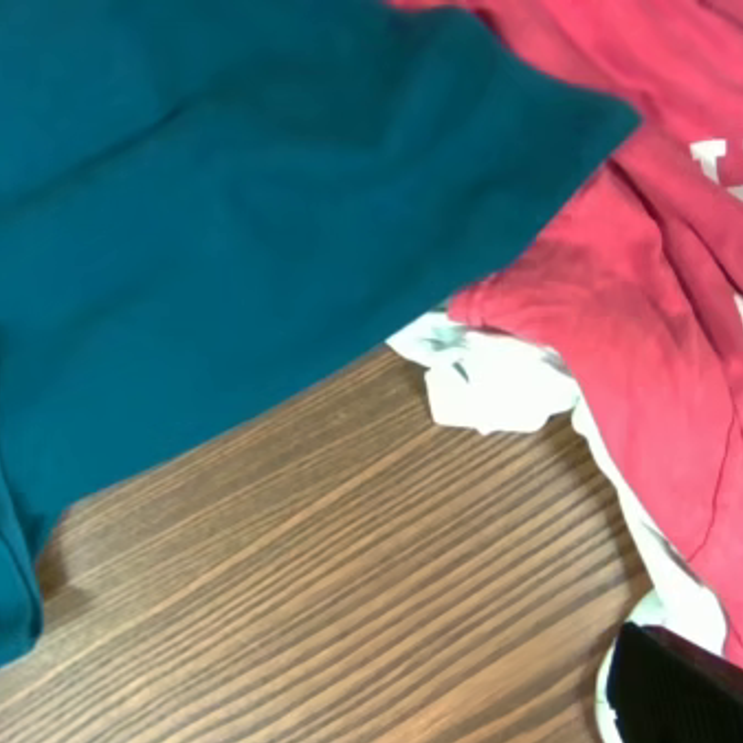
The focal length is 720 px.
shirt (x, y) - [29, 289]
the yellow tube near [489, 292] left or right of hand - No yellow tube in this image
